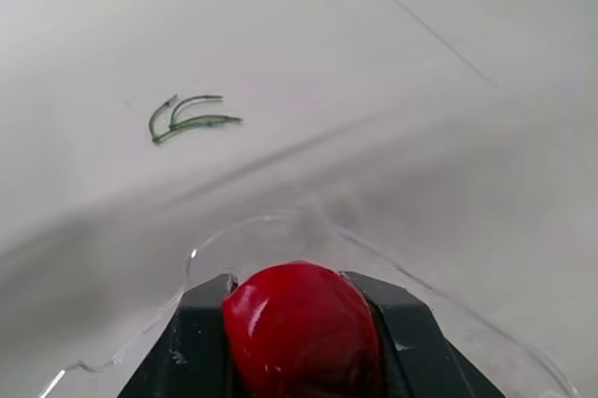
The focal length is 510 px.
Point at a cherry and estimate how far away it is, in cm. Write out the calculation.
Position in the image: (300, 329)
Endpoints: (238, 376), (381, 358)
Size in pixels = √((381 − 238)² + (376 − 358)²) = 144 px
Actual size ≈ 1.9 cm
Distance = focal length × actual size ÷ size in pixels = 510 × 1.9 ÷ 144 = 6.7 cm
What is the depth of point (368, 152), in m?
0.295
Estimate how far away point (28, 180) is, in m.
0.328
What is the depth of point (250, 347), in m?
0.067
